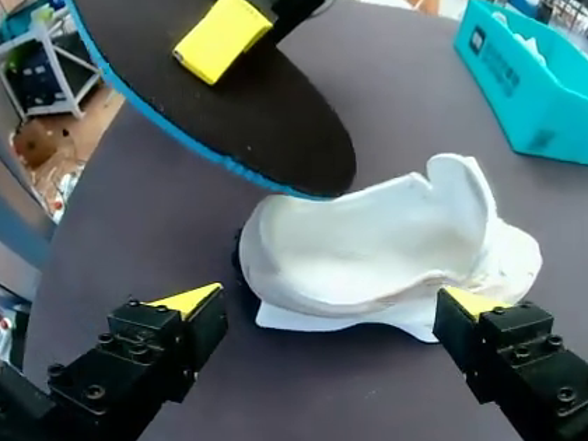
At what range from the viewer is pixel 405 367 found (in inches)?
9.05

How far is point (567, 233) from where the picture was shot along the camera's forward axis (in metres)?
0.28

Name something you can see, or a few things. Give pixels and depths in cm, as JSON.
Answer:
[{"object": "insole", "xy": [212, 105], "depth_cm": 9.5}, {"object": "shoe", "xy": [384, 247], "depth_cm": 20.8}]

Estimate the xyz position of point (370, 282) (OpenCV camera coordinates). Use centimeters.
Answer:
(5.2, 4.4, 19.7)

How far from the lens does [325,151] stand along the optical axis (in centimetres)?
13.3

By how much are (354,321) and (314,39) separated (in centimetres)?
52.1

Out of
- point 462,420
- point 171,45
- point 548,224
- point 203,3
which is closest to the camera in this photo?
point 171,45

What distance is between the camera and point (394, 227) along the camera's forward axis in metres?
0.21

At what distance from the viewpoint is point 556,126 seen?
0.961ft

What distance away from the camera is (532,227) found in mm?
292

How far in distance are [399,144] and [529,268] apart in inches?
8.99

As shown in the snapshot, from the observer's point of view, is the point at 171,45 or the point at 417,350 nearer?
the point at 171,45

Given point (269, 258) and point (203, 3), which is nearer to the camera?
point (203, 3)

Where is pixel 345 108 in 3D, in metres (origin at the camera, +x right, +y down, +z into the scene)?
(0.072, -0.160, 0.395)

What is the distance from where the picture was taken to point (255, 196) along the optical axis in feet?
1.05

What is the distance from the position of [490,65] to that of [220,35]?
1.737 ft

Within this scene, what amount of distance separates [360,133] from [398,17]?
0.50 m

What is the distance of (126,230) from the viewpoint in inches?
11.71
